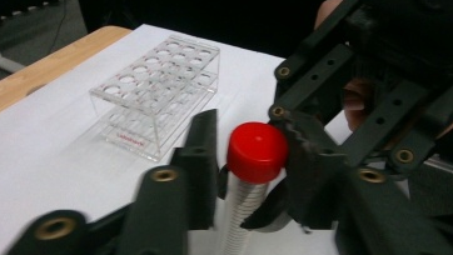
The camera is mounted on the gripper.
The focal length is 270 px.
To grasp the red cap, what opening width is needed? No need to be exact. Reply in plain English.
About 2 cm across.
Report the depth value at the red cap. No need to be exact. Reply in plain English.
The camera is 9 cm from the red cap.
